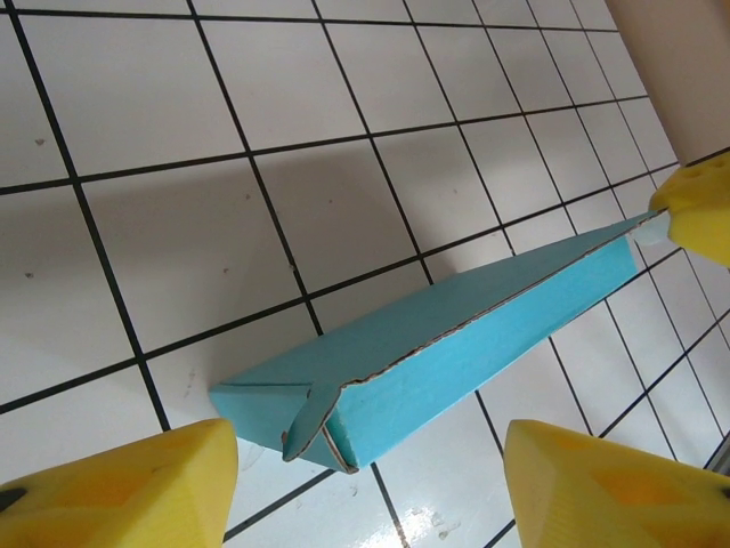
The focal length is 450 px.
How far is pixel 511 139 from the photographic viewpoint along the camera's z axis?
0.433 metres

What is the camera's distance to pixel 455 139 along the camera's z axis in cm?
39.3

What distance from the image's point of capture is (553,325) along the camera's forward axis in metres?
0.191

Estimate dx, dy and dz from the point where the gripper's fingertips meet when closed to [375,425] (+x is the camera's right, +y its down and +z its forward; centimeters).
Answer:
(0.3, 1.2, 4.7)

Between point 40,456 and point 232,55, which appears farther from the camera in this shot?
point 232,55

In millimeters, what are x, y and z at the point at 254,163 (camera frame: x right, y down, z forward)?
(-70, -73, 291)

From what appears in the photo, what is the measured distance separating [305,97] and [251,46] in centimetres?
4.9

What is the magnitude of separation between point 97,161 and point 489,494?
12.80 inches

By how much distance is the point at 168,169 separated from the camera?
10.32 inches

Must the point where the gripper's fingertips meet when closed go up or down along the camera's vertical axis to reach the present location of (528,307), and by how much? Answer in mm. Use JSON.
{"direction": "up", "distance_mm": 22}

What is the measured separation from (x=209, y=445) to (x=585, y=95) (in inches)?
23.13

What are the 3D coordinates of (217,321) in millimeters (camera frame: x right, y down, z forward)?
(-82, 25, 254)

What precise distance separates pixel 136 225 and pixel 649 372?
1.554 ft

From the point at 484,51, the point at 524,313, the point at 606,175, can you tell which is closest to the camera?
the point at 524,313

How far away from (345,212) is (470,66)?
0.227 metres

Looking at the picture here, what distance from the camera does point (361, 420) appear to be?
13.9 cm

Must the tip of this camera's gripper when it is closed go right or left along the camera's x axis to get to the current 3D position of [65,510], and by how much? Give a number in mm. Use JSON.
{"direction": "left", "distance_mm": 41}

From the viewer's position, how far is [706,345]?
0.518 meters

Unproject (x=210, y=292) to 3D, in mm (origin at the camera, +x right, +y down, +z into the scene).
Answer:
(-87, 9, 256)

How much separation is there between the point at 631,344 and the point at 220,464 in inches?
18.30

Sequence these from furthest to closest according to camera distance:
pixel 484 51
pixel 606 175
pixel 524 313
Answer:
1. pixel 606 175
2. pixel 484 51
3. pixel 524 313

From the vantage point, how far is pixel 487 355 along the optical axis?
0.554ft

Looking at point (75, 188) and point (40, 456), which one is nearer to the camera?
point (40, 456)

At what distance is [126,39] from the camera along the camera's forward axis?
269mm

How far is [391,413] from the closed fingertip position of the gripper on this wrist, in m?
0.052

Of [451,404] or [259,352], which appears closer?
[451,404]

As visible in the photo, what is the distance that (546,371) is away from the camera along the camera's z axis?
0.374 meters
